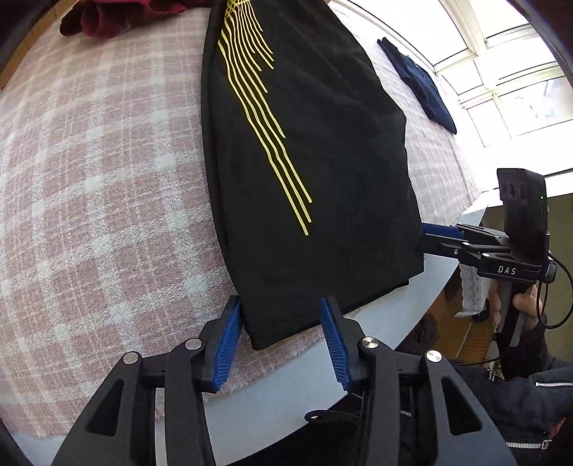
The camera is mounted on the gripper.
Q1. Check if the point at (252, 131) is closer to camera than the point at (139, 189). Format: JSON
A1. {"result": false}

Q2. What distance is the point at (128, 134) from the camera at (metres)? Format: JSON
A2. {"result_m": 0.101}

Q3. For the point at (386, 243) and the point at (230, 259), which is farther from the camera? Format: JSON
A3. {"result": "point at (386, 243)"}

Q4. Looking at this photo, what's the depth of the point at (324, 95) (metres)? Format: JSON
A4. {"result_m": 0.170}

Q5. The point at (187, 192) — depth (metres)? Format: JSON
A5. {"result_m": 0.117}

